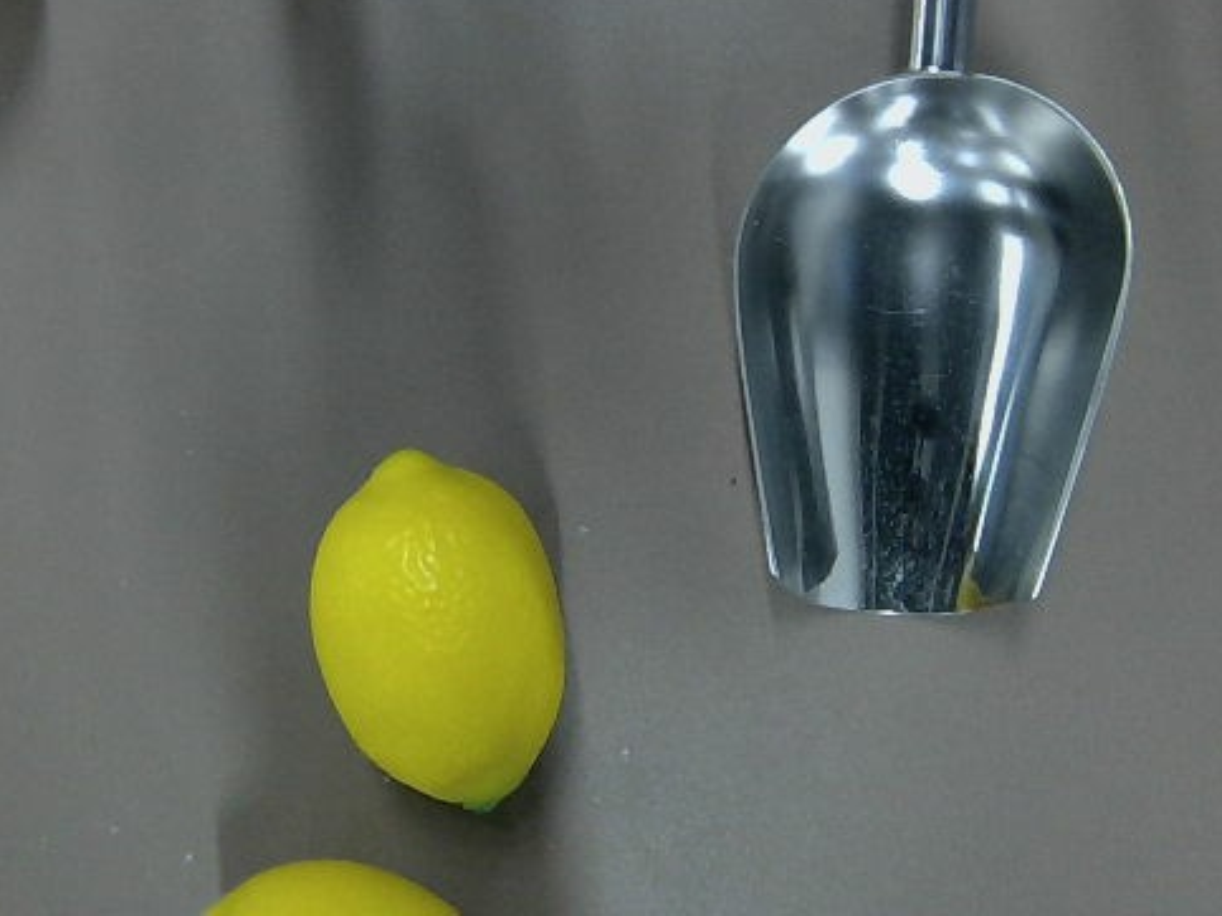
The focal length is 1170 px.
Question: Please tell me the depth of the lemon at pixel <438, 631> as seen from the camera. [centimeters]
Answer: Depth: 28.4 cm.

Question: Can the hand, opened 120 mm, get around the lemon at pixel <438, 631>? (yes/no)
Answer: yes

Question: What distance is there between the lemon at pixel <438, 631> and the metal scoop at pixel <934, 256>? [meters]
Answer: Around 0.157 m, point to point.

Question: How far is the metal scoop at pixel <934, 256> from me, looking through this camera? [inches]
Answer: About 11.9 in from the camera.

